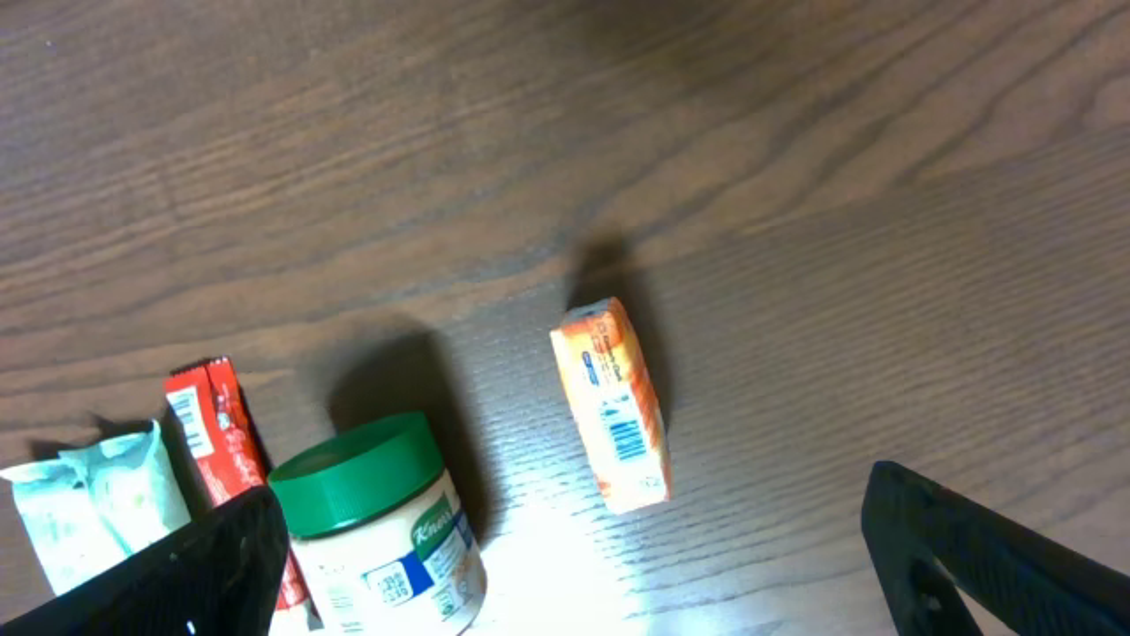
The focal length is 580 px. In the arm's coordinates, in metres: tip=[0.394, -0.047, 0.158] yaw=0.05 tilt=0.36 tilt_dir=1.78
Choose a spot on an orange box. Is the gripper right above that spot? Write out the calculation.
Orange box: at (602, 368)
Where the gripper would land: (580, 388)
Offset right in the picture ≈ 0.008 m
Offset up in the picture ≈ 0.008 m
Picture right, in the arm's axes = (cos(yaw), sin(yaw)) = (cos(0.05), sin(0.05)) = (0.999, 0.050)
Picture up, in the arm's axes = (-sin(yaw), cos(yaw)) = (-0.050, 0.999)
Move = offset right × picture right + offset up × picture up = 0.008 × (0.999, 0.050) + 0.008 × (-0.050, 0.999) = (0.008, 0.008) m
Goal = tip + move = (0.394, -0.047) + (0.008, 0.008) = (0.402, -0.039) m
Length of the move = √(0.008² + 0.008²) = 0.011 m
Lined up (within 0.02 m)? 0.011 < 0.02, so yes
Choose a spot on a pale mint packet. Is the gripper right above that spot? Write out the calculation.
Pale mint packet: at (99, 500)
Where the gripper would land: (580, 388)
Offset right in the picture ≈ -0.219 m
Offset up in the picture ≈ -0.062 m
Picture right, in the arm's axes = (cos(yaw), sin(yaw)) = (cos(0.05), sin(0.05)) = (0.999, 0.050)
Picture up, in the arm's axes = (-sin(yaw), cos(yaw)) = (-0.050, 0.999)
Move = offset right × picture right + offset up × picture up = -0.219 × (0.999, 0.050) + (-0.062) × (-0.050, 0.999) = (-0.216, -0.073) m
Goal = tip + move = (0.394, -0.047) + (-0.216, -0.073) = (0.178, -0.120) m
Length of the move = √((-0.216)² + (-0.073)²) = 0.228 m
Lined up (within 0.02 m)? 0.228 ≥ 0.02, so no
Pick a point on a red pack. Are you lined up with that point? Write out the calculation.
Red pack: at (202, 387)
Where the gripper would land: (580, 388)
Offset right in the picture ≈ -0.180 m
Offset up in the picture ≈ -0.012 m
Picture right, in the arm's axes = (cos(yaw), sin(yaw)) = (cos(0.05), sin(0.05)) = (0.999, 0.050)
Picture up, in the arm's axes = (-sin(yaw), cos(yaw)) = (-0.050, 0.999)
Move = offset right × picture right + offset up × picture up = -0.180 × (0.999, 0.050) + (-0.012) × (-0.050, 0.999) = (-0.179, -0.021) m
Goal = tip + move = (0.394, -0.047) + (-0.179, -0.021) = (0.215, -0.068) m
Length of the move = √((-0.179)² + (-0.021)²) = 0.180 m
Lined up (within 0.02 m)? 0.180 ≥ 0.02, so no
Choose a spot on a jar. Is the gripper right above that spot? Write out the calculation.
Jar: at (382, 539)
Where the gripper would land: (580, 388)
Offset right in the picture ≈ -0.072 m
Offset up in the picture ≈ -0.055 m
Picture right, in the arm's axes = (cos(yaw), sin(yaw)) = (cos(0.05), sin(0.05)) = (0.999, 0.050)
Picture up, in the arm's axes = (-sin(yaw), cos(yaw)) = (-0.050, 0.999)
Move = offset right × picture right + offset up × picture up = -0.072 × (0.999, 0.050) + (-0.055) × (-0.050, 0.999) = (-0.069, -0.059) m
Goal = tip + move = (0.394, -0.047) + (-0.069, -0.059) = (0.325, -0.106) m
Length of the move = √((-0.069)² + (-0.059)²) = 0.091 m
Lined up (within 0.02 m)? 0.091 ≥ 0.02, so no
